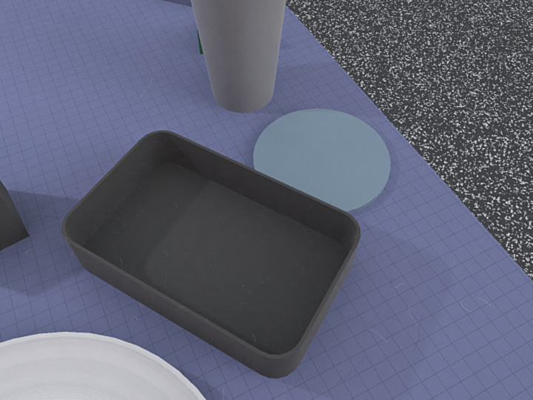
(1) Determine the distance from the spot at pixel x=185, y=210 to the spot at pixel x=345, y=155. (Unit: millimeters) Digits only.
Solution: 118
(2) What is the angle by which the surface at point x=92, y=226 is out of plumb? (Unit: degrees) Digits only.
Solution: 0
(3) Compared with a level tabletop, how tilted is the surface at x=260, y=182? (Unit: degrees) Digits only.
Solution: 90
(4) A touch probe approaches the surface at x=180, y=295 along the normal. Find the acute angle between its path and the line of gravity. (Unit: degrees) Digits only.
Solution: 0
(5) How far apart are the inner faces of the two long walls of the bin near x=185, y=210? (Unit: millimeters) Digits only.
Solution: 93
